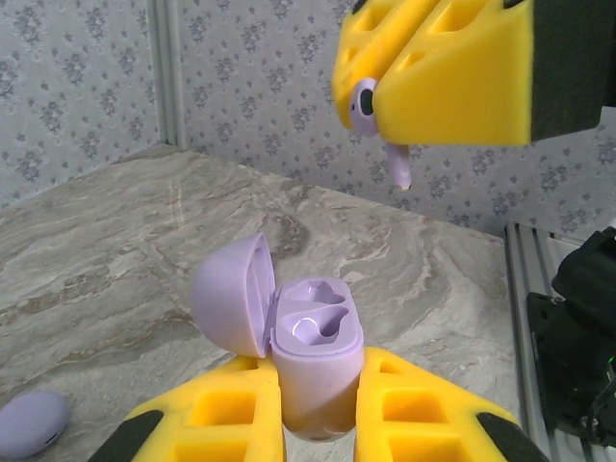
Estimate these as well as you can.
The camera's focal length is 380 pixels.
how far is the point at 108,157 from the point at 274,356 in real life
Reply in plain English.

Between the point at 274,356 and the point at 108,157, the distance is 0.758 m.

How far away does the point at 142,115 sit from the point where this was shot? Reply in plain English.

In camera coordinates, the point at 142,115 has a depth of 0.771 m.

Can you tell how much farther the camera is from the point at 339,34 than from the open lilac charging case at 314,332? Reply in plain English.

The offset in depth of the point at 339,34 relative to the open lilac charging case at 314,332 is 0.554 m.

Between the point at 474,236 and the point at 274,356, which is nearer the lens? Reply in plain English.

Looking at the point at 274,356 and the point at 474,236, what sits nearer the lens is the point at 274,356.

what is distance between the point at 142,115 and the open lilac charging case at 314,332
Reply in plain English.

The distance of the point at 142,115 from the open lilac charging case at 314,332 is about 0.812 m.

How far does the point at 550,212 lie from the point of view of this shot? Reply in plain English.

The z-distance from the camera to the point at 550,212 is 0.633 m.

